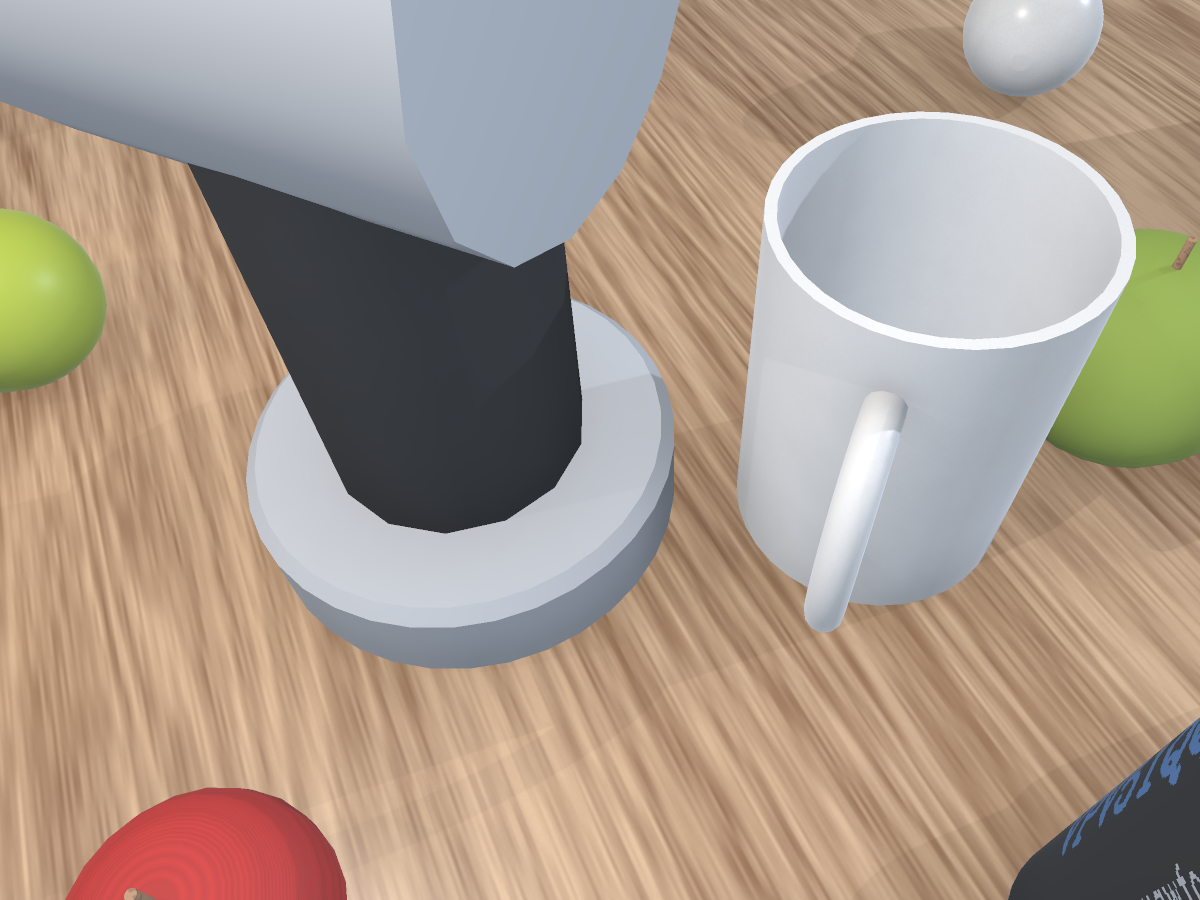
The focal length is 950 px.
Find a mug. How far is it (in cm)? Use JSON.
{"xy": [964, 407], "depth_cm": 21.2}
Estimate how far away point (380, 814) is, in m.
0.260
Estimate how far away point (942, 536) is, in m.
0.258
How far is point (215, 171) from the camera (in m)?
0.181
